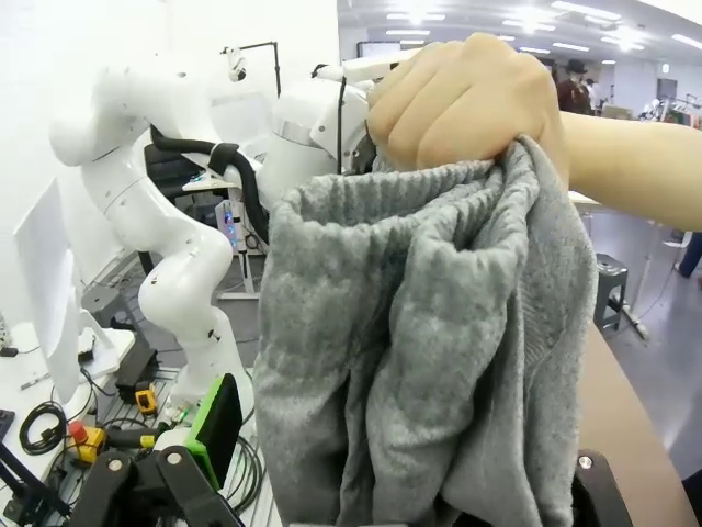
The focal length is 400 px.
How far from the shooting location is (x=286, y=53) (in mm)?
3416

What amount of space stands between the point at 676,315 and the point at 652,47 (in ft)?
16.084

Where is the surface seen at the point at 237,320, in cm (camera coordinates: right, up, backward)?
(-71.7, -28.4, -241.8)

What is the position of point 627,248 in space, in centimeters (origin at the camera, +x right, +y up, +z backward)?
(248.3, 23.3, -297.8)

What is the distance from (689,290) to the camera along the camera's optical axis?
231.9 centimetres

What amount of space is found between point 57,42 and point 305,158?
2.875m

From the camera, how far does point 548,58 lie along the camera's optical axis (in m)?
4.784

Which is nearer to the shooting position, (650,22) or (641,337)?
(641,337)

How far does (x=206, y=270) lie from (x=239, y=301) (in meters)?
1.996

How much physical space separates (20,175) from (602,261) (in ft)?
11.407

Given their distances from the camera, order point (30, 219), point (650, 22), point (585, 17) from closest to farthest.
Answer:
point (30, 219) → point (650, 22) → point (585, 17)

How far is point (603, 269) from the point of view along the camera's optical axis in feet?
6.222

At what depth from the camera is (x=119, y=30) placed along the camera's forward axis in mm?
2550

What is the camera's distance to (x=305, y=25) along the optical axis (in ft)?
10.818

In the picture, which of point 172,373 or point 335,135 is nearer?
point 335,135

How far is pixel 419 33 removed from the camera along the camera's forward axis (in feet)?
17.029

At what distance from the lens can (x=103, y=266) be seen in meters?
2.793

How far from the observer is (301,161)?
1.340ft

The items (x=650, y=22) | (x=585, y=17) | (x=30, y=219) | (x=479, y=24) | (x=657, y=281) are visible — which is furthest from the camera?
(x=479, y=24)

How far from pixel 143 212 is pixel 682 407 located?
7.704 feet

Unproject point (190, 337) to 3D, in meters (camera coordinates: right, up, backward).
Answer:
(-0.286, -0.111, -0.660)

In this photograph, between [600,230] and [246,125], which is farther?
[600,230]

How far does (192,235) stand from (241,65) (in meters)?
1.866
